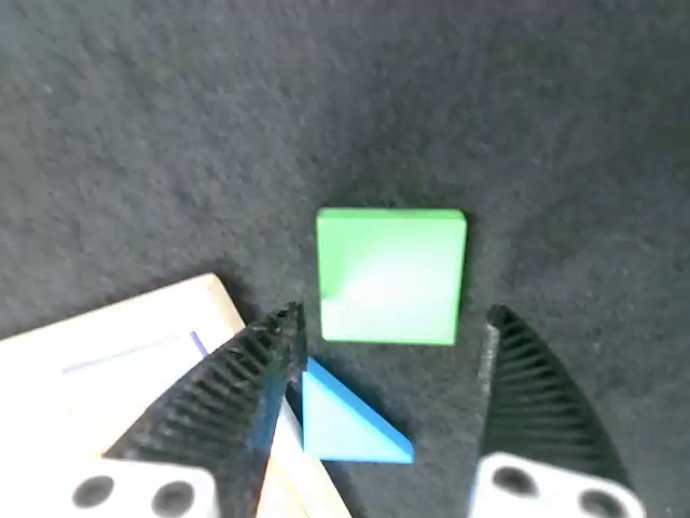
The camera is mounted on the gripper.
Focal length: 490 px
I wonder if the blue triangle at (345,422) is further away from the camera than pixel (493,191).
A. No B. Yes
B
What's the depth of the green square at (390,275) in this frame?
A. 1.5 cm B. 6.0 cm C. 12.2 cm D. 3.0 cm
C
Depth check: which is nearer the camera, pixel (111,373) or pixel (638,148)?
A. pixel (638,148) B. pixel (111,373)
A
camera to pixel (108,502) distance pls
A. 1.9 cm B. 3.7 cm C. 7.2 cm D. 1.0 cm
C
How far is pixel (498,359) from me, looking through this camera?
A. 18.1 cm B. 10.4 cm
B
